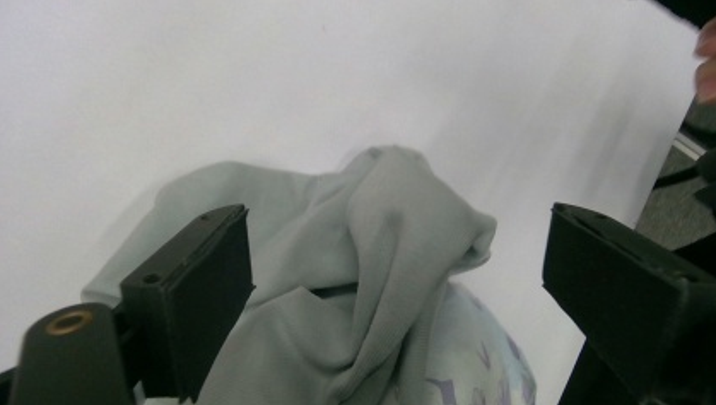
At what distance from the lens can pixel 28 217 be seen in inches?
8.48

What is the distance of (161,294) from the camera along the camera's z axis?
0.206 ft

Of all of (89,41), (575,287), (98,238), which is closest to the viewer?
(575,287)

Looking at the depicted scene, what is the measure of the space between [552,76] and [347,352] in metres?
0.257

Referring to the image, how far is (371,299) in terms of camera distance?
0.204m

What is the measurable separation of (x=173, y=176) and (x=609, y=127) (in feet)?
1.052

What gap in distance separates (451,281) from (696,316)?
194mm

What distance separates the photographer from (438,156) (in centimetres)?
26.3

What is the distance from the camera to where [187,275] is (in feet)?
0.228

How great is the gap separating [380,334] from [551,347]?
0.422 ft

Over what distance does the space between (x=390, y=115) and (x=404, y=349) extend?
0.155 meters

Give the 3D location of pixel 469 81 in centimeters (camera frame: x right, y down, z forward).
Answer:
(8.4, -9.2, 27.9)

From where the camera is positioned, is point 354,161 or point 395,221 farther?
point 354,161

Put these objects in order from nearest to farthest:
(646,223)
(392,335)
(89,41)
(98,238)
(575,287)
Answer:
1. (575,287)
2. (392,335)
3. (98,238)
4. (89,41)
5. (646,223)

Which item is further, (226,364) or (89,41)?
(89,41)

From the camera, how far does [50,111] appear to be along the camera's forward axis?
0.753ft

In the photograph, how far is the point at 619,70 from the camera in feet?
0.987

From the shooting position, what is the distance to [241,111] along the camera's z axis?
0.248 meters

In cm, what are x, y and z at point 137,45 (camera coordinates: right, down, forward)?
(-14.8, -10.5, 24.7)

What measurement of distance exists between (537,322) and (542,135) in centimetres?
13.5

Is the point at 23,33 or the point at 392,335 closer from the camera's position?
the point at 392,335

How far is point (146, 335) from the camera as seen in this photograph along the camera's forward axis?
6.4 centimetres

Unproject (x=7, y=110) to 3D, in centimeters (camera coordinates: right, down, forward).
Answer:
(-21.4, -5.6, 22.6)
